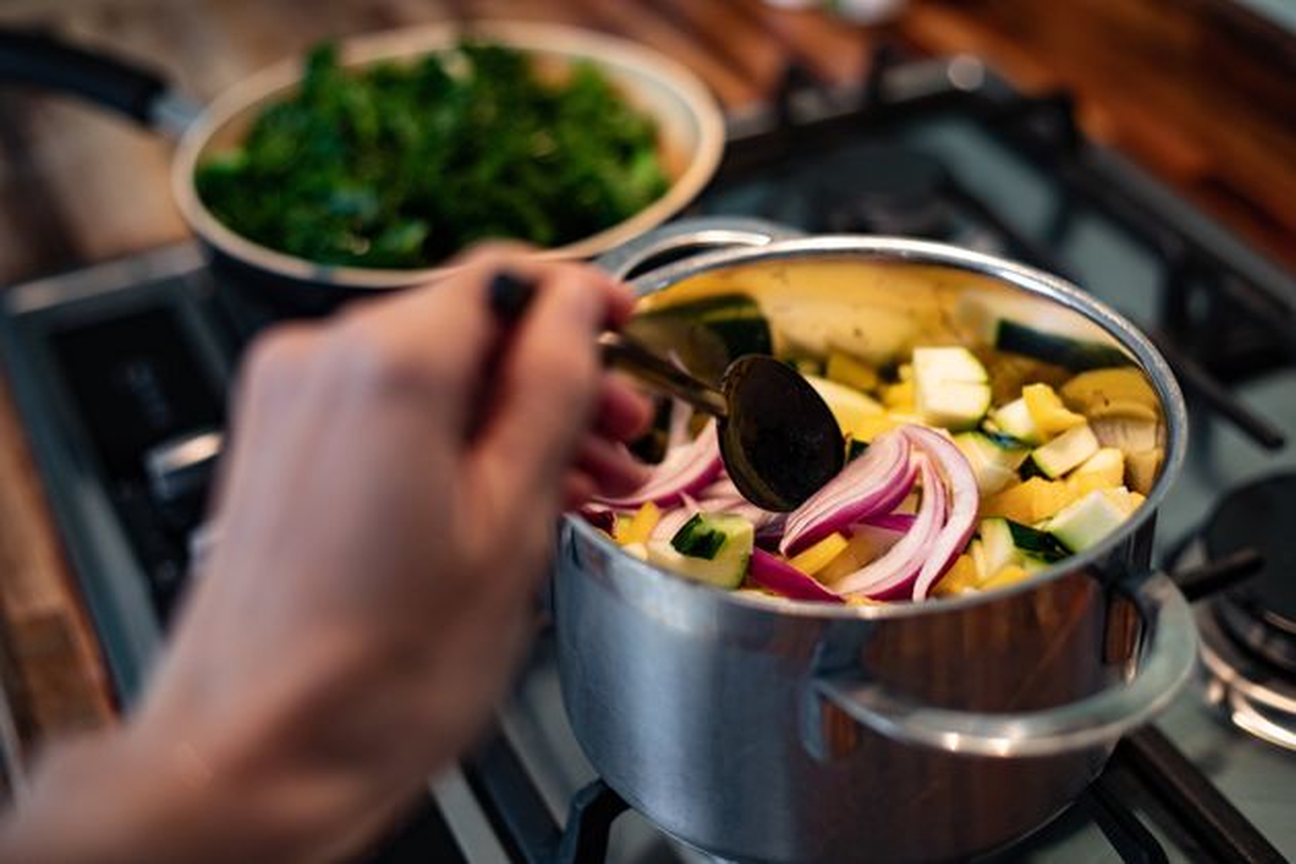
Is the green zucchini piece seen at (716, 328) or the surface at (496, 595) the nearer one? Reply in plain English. the surface at (496, 595)
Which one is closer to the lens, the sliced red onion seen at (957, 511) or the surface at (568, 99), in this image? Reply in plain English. Pretty sure it's the sliced red onion seen at (957, 511).
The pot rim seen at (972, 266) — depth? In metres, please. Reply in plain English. The pot rim seen at (972, 266) sits about 0.714 m away.
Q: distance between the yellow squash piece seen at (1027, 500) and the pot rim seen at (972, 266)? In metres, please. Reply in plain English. The distance is about 0.078 m.
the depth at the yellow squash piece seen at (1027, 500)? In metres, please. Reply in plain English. It's 0.697 m away.
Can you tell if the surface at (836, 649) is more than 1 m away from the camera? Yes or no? no
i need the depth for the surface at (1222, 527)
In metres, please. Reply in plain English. The surface at (1222, 527) sits about 0.780 m away.
